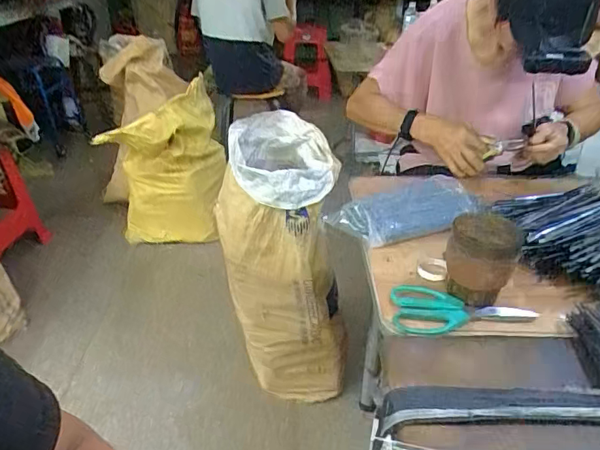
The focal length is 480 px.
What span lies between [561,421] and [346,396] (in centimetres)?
80.7

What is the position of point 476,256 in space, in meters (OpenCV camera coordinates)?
(0.216, 0.038, 0.585)

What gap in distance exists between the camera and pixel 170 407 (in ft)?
4.070

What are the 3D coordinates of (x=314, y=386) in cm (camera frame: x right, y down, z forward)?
(3.8, 41.2, 122.2)

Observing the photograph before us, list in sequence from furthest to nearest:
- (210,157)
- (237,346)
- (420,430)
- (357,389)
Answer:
1. (210,157)
2. (237,346)
3. (357,389)
4. (420,430)

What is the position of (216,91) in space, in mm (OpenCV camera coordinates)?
(-343, -543, 1949)

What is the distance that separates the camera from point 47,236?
1917 millimetres

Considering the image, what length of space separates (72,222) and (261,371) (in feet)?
3.701

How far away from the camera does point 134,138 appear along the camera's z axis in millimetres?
1565

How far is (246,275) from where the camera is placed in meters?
1.069

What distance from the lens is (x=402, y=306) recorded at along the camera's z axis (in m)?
0.649

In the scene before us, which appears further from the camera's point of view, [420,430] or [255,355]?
[255,355]

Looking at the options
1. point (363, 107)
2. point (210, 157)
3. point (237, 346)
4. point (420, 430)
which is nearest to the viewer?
point (420, 430)

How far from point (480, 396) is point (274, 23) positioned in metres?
1.750

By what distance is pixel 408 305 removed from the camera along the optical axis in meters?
0.646

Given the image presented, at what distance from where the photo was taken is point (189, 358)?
1.379 meters

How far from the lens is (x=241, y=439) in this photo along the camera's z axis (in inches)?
44.98

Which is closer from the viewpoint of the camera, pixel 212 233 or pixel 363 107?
pixel 363 107

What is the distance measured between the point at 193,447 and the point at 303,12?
215.5cm

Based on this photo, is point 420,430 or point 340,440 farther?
point 340,440

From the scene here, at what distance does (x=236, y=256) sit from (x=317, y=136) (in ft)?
1.141

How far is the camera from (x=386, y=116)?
1.087 meters

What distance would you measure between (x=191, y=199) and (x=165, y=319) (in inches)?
16.05
